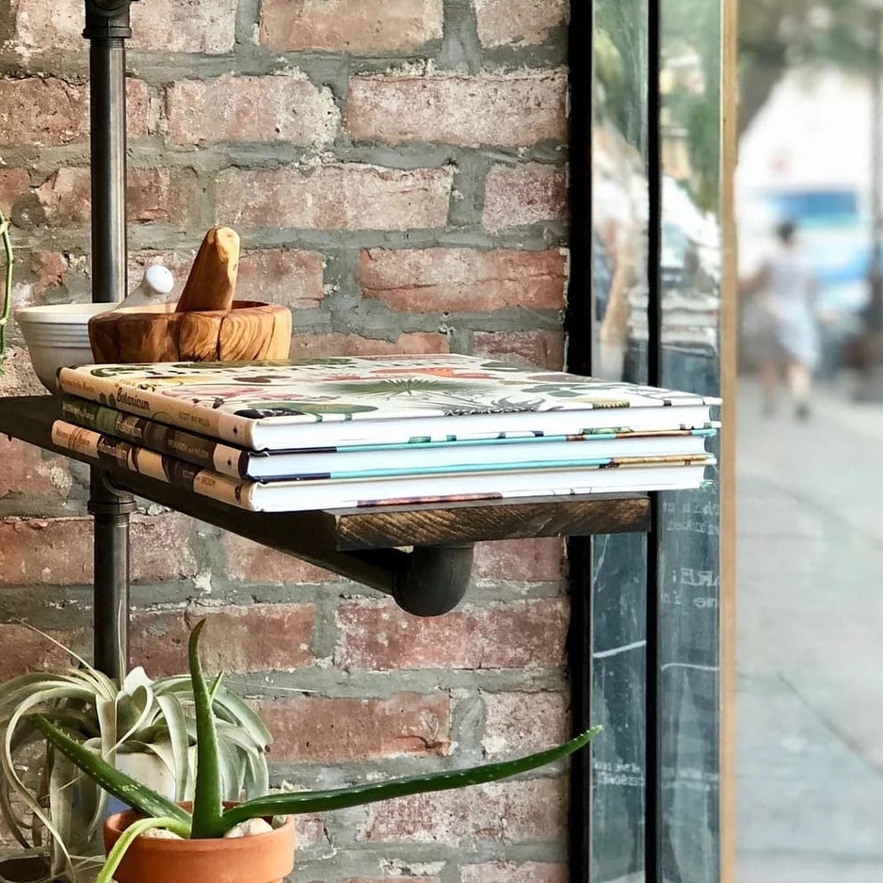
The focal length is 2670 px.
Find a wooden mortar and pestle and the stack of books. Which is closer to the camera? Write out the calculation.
Wooden mortar and pestle: at (197, 318), depth ≈ 193.7 cm
Stack of books: at (381, 429), depth ≈ 161.9 cm
Compare the depths: 161.9 < 193.7
Answer: stack of books
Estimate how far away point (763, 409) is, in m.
2.271
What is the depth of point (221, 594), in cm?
254.5
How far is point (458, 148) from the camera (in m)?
2.567
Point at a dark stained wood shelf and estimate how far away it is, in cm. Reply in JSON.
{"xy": [364, 531], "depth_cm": 162.1}
